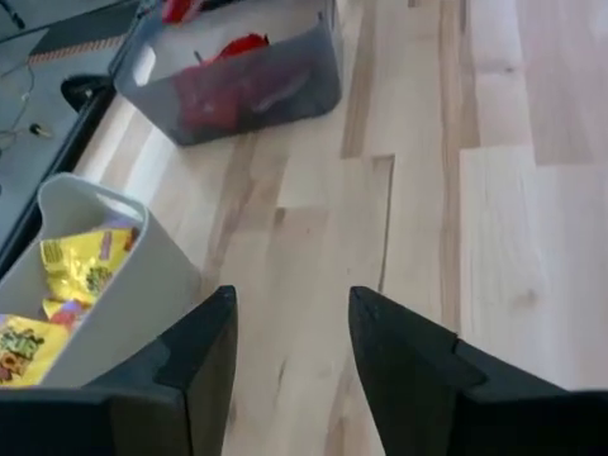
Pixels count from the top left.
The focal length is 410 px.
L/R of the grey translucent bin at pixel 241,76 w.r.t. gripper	Left
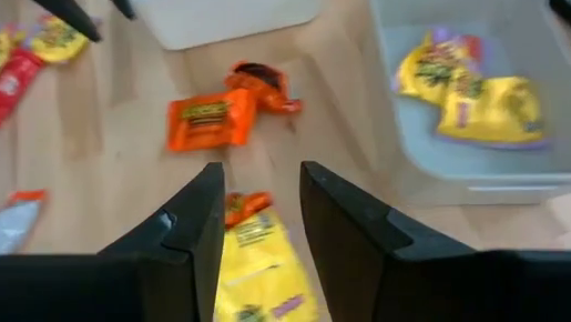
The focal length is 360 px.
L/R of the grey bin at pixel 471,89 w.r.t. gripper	Right
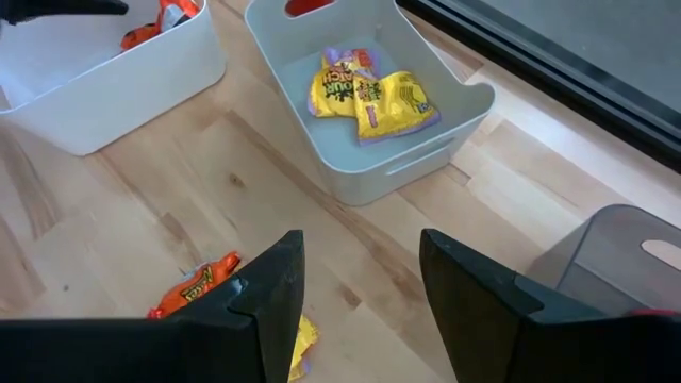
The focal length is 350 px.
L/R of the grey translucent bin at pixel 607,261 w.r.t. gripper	Right
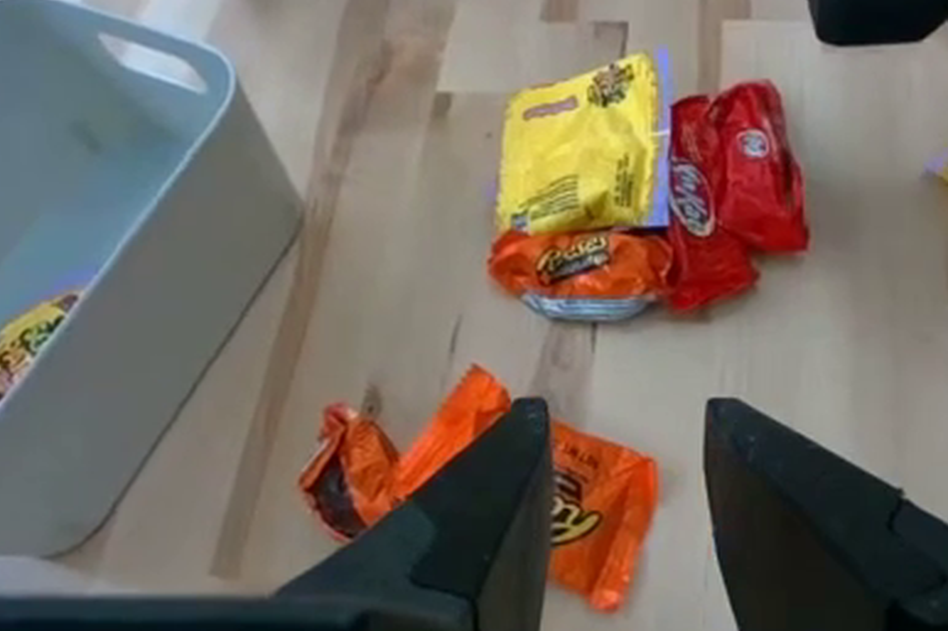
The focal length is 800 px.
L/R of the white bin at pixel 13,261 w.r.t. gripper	Left
